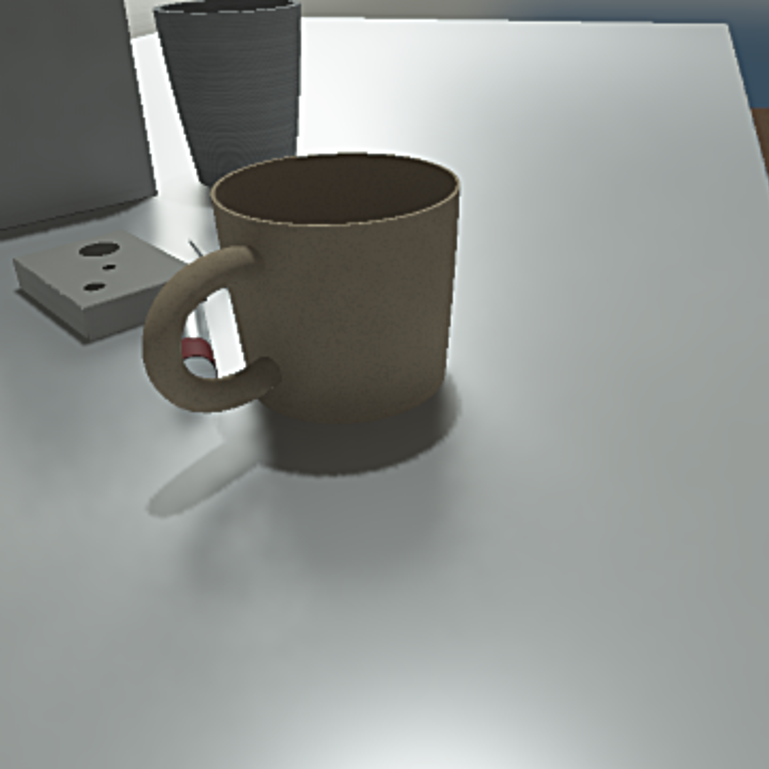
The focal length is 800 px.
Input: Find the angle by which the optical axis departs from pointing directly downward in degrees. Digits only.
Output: 59
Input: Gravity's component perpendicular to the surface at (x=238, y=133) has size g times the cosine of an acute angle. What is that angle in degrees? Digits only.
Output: 82
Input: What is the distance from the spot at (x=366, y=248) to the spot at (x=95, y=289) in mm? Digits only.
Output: 148
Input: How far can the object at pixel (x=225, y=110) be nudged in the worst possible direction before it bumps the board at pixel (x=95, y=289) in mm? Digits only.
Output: 103
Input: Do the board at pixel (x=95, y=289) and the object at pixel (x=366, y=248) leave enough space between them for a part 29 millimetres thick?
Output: Yep
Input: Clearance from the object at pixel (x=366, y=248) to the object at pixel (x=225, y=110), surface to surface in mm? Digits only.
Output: 177
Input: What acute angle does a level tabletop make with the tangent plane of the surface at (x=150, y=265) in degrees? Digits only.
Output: 0
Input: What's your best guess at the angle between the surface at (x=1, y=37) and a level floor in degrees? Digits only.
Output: 90
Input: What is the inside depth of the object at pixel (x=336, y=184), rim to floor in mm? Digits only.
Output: 60
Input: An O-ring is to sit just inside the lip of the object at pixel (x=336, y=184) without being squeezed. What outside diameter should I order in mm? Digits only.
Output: 73
